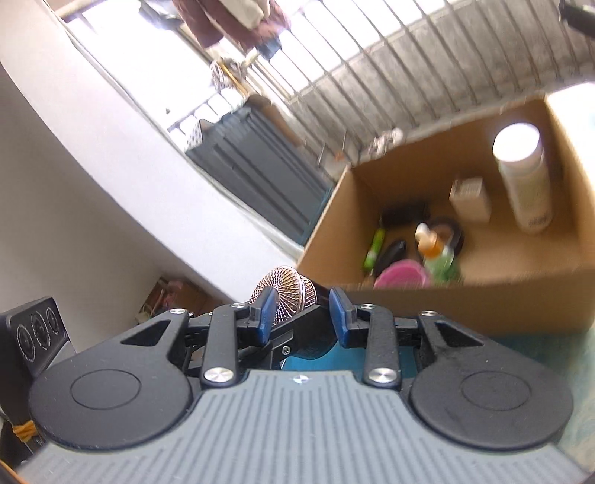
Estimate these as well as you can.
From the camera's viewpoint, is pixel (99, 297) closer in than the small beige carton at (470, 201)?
No.

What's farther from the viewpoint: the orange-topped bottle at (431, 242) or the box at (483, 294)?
The orange-topped bottle.

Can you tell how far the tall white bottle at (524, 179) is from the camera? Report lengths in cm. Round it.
~21 cm.

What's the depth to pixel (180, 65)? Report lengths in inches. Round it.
~72 in.

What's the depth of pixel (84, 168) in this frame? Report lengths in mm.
~730 mm.

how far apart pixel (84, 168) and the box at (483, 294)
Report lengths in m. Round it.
~1.08 m.

